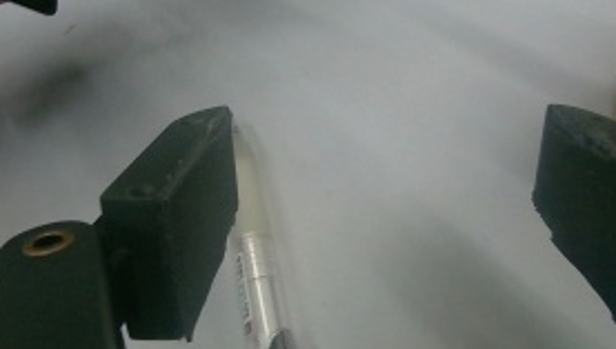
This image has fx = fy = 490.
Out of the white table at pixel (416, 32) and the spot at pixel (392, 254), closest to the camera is the spot at pixel (392, 254).
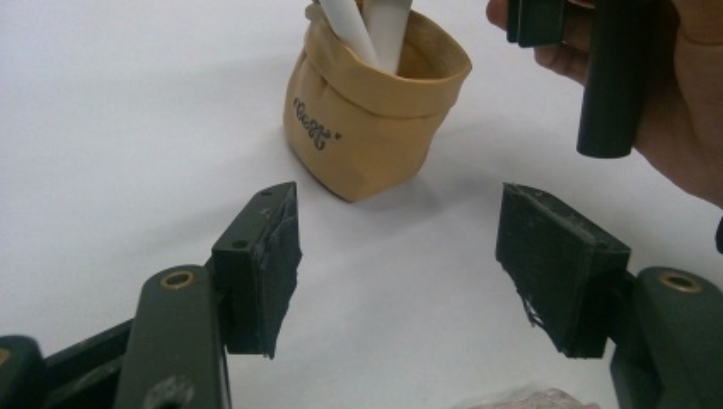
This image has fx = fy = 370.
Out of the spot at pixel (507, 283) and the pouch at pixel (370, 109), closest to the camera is the pouch at pixel (370, 109).
